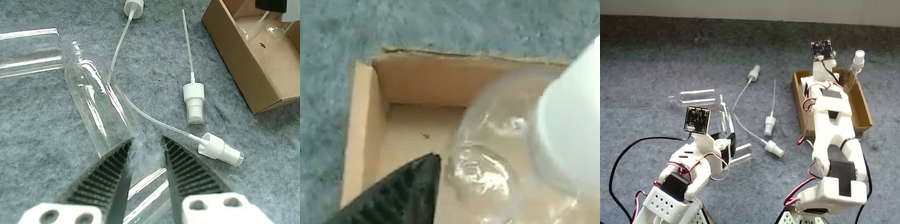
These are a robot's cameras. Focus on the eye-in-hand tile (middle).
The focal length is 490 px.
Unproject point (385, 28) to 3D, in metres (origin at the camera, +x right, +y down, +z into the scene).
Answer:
(-0.026, -0.034, 0.200)

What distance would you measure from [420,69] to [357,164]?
0.036m

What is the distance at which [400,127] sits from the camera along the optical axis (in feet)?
0.618

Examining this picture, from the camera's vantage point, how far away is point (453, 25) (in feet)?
0.669

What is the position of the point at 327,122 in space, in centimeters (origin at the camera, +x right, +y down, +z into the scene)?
(-4.6, 0.4, 18.8)

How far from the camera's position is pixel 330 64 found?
0.194 m

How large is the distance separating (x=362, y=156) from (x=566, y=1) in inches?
4.77

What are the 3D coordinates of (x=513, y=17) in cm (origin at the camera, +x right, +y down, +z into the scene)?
(2.7, -4.1, 20.8)

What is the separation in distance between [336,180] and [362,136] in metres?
0.044

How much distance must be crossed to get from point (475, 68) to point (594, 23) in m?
0.083

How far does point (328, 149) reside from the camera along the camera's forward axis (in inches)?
7.32

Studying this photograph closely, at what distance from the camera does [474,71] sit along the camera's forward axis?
159 millimetres

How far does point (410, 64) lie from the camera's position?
154 millimetres

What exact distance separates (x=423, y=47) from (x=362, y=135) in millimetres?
65

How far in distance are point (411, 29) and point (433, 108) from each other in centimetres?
3.6

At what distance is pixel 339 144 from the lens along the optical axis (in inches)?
7.36

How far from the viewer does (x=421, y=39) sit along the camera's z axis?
201mm

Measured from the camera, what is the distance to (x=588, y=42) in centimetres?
20.9
